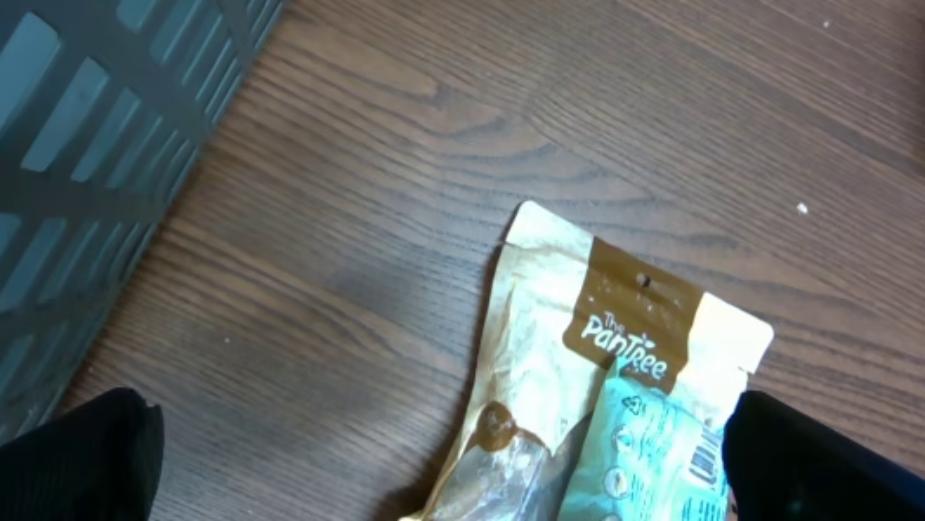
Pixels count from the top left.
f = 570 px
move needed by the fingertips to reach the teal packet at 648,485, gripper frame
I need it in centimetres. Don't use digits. ten centimetres to the right, fourteen centimetres down, ten centimetres forward
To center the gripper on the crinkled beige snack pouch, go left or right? right
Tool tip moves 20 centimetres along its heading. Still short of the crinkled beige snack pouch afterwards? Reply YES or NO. NO
